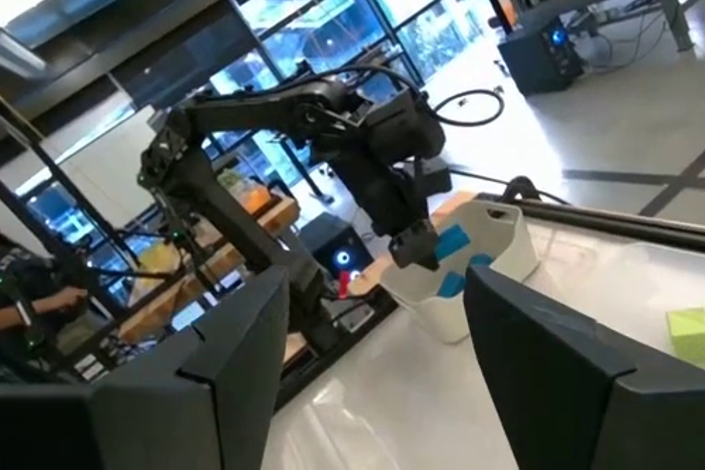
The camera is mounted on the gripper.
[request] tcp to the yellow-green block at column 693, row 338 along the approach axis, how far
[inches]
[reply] Around 8.9 inches forward.
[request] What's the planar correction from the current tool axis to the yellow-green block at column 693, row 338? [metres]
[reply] Move 0.284 metres to the right and 0.176 metres down.
